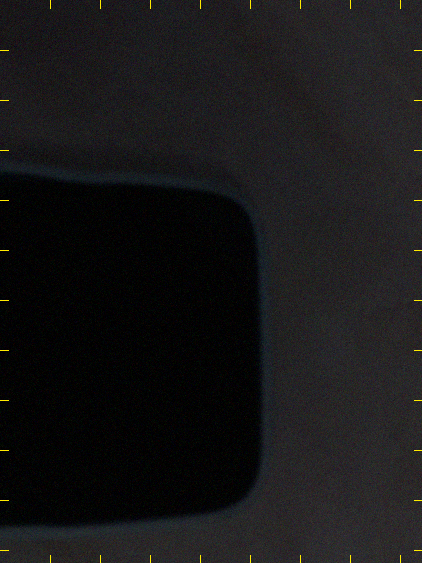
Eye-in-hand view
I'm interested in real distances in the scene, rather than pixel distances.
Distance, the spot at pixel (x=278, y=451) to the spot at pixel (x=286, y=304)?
37 millimetres
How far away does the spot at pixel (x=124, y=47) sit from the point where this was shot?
117 millimetres
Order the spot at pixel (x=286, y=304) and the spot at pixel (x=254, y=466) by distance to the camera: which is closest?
The spot at pixel (x=254, y=466)
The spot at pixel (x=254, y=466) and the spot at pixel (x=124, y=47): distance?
108 millimetres
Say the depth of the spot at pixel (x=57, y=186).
97 millimetres
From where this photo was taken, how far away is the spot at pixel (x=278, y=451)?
115 millimetres
